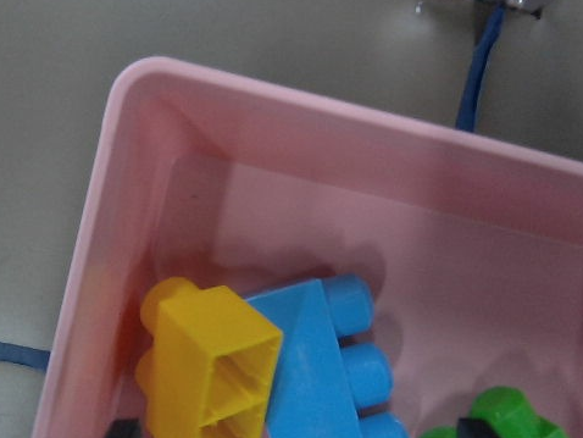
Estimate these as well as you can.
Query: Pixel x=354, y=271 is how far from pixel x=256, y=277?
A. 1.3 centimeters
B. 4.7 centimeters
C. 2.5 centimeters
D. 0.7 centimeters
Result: B.
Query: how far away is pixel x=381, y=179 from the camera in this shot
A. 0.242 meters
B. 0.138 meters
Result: A.
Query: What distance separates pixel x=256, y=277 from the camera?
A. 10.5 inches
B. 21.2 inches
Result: A.
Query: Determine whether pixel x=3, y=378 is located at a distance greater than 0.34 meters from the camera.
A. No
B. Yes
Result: A.
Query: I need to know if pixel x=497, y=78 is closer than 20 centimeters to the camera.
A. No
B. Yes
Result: A.
